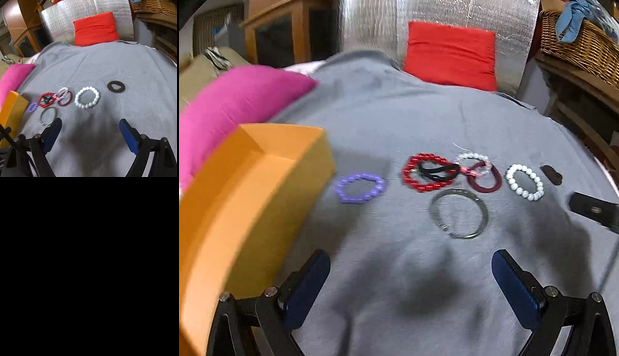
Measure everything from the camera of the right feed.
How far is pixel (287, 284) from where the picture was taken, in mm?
66 millimeters
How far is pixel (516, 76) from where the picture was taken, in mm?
756 millimeters
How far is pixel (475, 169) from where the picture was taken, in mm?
242 millimeters
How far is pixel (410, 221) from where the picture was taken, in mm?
188 millimeters
